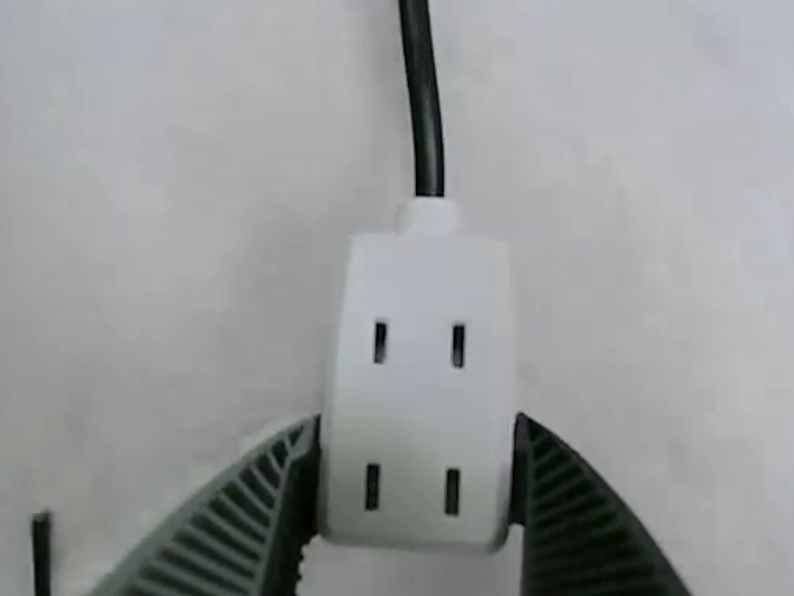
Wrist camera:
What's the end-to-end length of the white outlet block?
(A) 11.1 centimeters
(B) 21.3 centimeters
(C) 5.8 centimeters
C

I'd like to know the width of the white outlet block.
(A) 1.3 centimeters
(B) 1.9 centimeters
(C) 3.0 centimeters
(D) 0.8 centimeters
C

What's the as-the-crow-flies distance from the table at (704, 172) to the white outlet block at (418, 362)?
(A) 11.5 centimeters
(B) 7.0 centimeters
B

